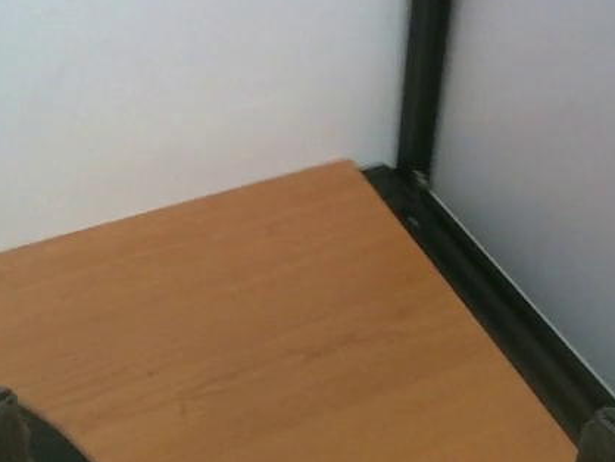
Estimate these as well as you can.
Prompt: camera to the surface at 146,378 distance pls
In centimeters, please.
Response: About 37.8 cm.

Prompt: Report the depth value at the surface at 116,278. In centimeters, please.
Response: About 44.7 cm.

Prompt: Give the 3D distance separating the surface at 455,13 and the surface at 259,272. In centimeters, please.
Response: About 25.5 cm.

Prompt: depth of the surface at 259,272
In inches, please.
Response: About 17.5 in.

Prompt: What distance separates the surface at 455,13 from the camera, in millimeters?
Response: About 453 mm.

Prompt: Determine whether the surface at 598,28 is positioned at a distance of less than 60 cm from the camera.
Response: Yes.

